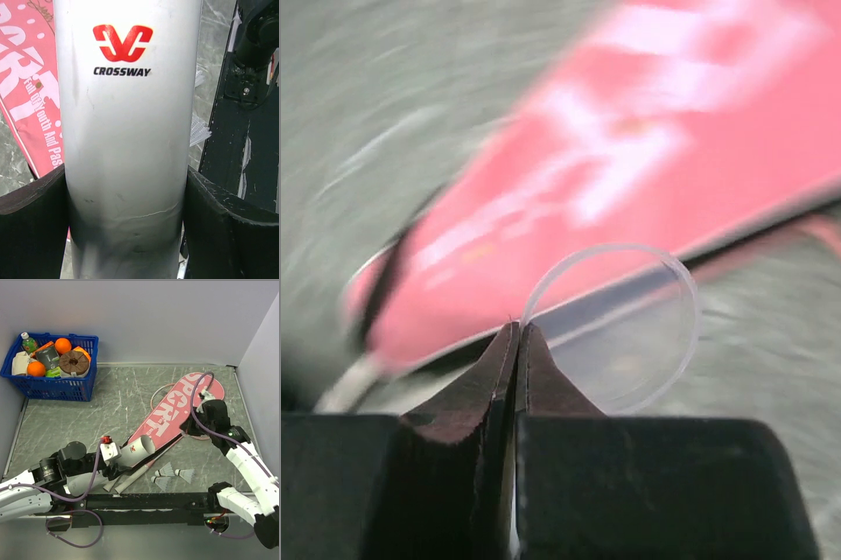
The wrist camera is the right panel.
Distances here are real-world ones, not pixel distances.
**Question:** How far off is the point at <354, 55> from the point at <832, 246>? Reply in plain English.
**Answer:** Going straight from the point at <832, 246> to the point at <354, 55> covers 44.0 cm.

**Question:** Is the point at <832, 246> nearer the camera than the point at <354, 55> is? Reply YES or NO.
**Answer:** YES.

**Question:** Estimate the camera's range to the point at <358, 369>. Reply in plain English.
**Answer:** In camera coordinates, the point at <358, 369> has a depth of 40.8 cm.

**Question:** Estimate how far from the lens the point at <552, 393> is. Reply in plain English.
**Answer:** The camera sees the point at <552, 393> at a depth of 8.8 cm.

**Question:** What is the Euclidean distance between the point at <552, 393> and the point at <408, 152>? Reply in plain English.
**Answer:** Measured in 3D, the distance from the point at <552, 393> to the point at <408, 152> is 37.2 cm.

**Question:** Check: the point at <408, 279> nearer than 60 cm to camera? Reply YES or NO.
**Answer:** YES.

